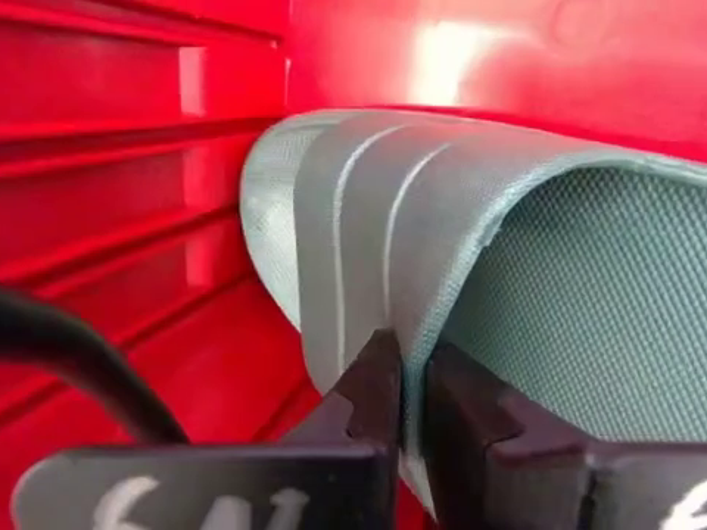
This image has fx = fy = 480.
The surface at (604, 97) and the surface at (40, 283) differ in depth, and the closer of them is the surface at (40, 283).
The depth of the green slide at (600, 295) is 12.0 cm.
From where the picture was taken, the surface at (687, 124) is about 16.5 cm away.
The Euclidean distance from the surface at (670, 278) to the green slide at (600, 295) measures 1.6 cm.
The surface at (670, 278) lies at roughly 11.2 cm from the camera.
